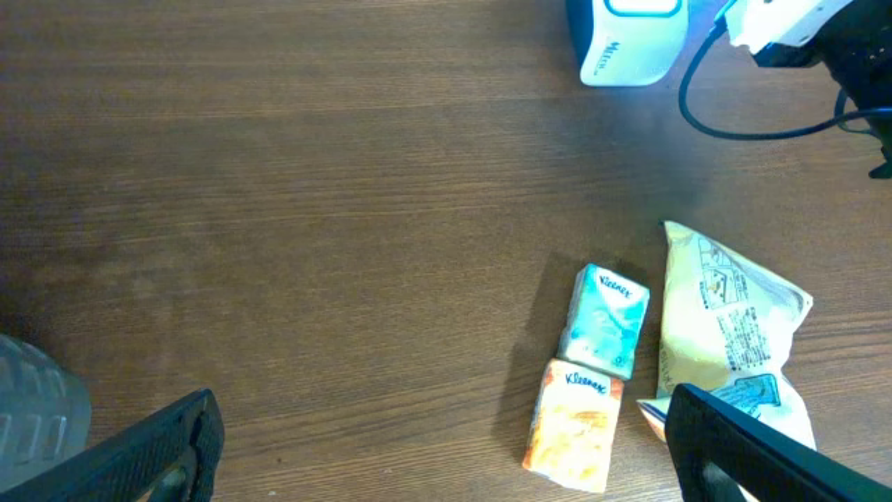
**Question:** Please say whether the packet located at column 580, row 395 lies to the right of the robot's hand.
**Answer:** Yes

**Question:** Would moving the gripper 7 centimetres in its pointing direction leave it still before the packet located at column 580, row 395?
**Answer:** Yes

